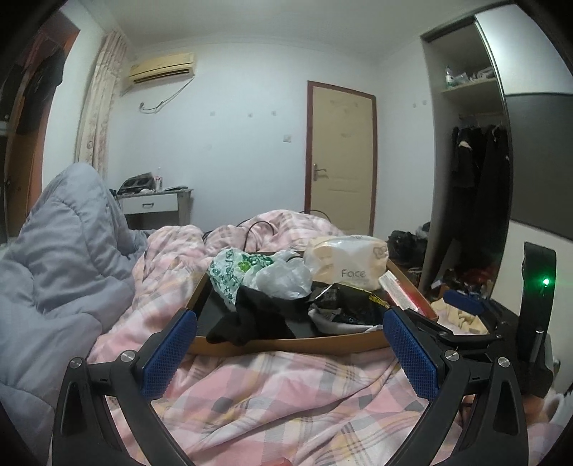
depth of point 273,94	2210 mm.
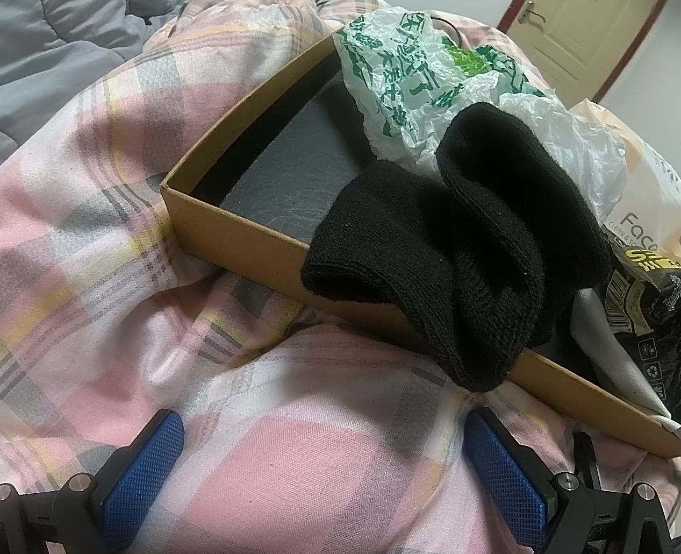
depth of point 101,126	91 mm.
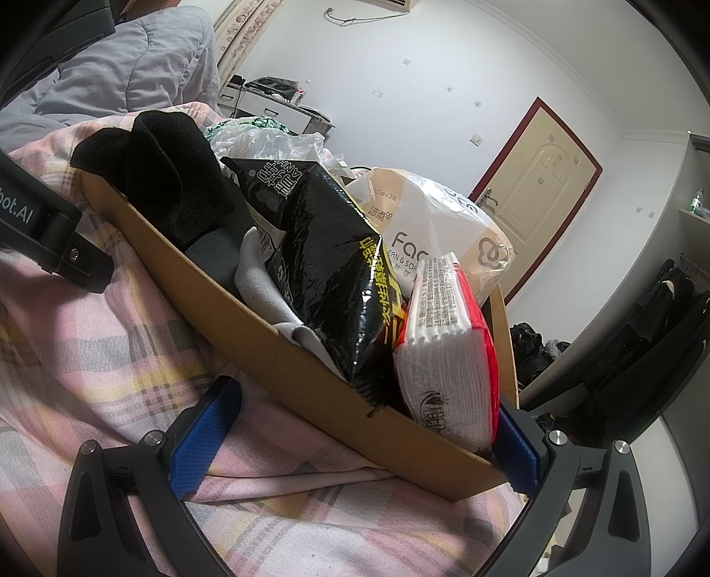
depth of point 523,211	2070 mm.
